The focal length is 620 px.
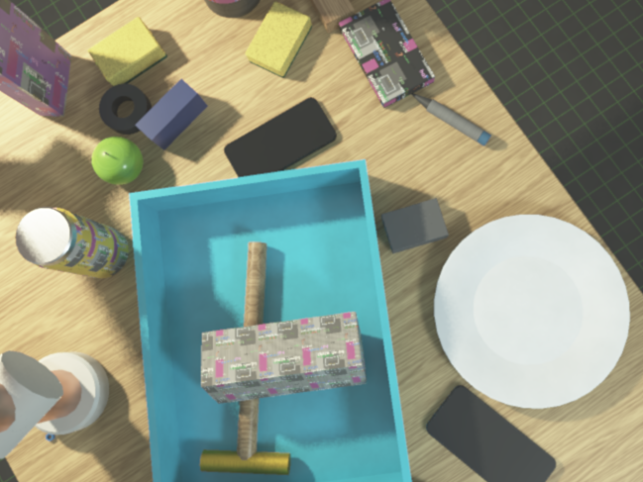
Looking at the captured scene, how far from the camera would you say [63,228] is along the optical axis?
2.319 feet

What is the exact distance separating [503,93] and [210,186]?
127.1 cm

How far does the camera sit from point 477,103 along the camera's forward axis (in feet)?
2.744

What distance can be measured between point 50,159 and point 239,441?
47.2cm

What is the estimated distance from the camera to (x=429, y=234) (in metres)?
0.789

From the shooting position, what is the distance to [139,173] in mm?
850

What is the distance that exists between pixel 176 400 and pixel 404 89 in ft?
1.679

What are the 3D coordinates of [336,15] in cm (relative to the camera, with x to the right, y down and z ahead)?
(2.1, -31.0, 84.7)

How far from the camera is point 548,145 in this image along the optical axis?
1.755 meters

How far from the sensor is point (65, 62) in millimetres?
893

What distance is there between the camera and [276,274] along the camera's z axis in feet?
2.716

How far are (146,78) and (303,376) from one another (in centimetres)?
48.1

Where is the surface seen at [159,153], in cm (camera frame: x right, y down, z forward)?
(-22.6, -12.1, 87.3)

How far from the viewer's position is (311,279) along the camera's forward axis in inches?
32.36

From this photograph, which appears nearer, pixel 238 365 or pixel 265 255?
pixel 238 365

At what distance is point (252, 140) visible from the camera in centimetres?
85.3

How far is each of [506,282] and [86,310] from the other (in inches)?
22.16

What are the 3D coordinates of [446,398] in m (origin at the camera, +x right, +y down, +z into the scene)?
(0.160, 0.202, 0.780)

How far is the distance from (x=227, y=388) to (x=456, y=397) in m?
0.286
